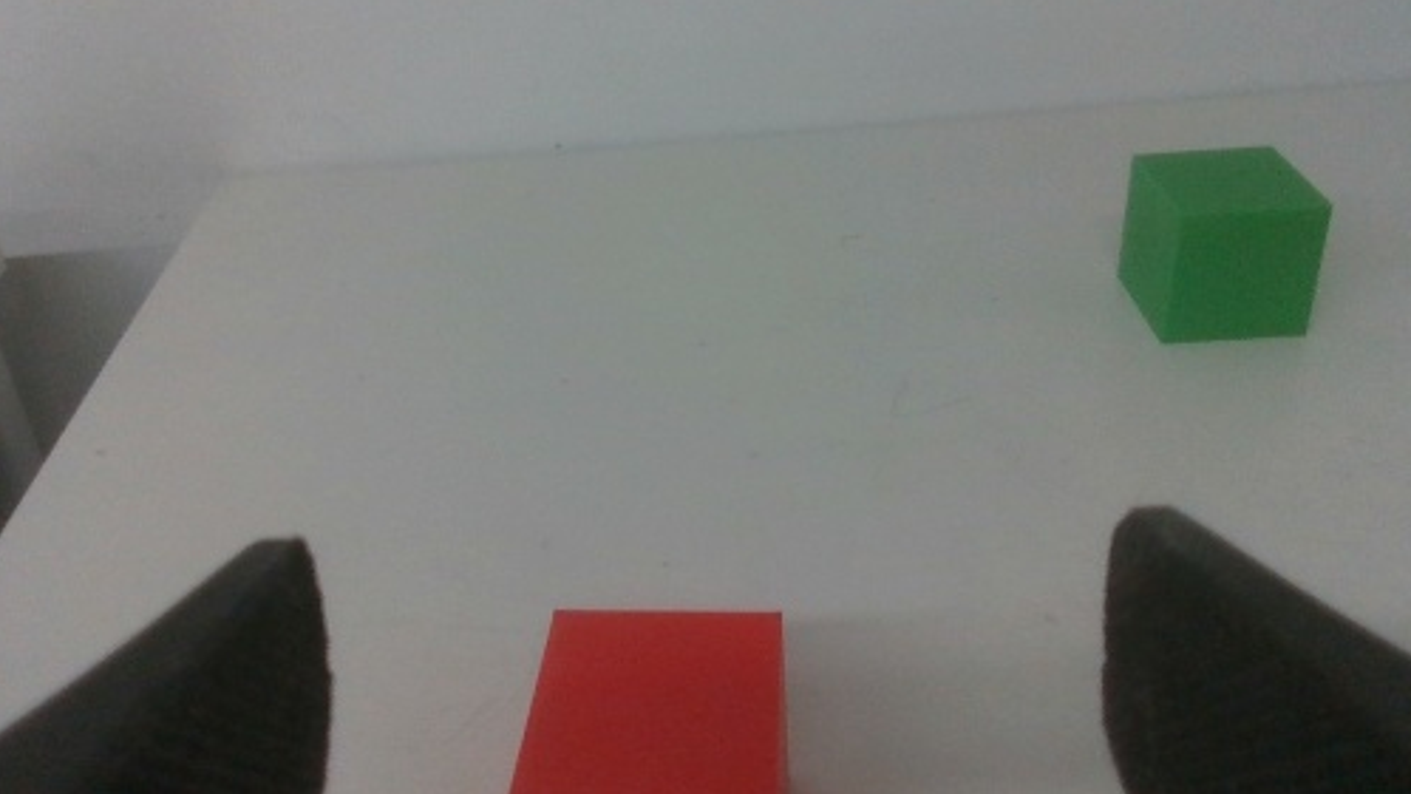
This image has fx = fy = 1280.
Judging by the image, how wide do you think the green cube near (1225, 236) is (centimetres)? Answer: 6.8 cm
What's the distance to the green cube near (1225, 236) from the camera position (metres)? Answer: 0.434 m
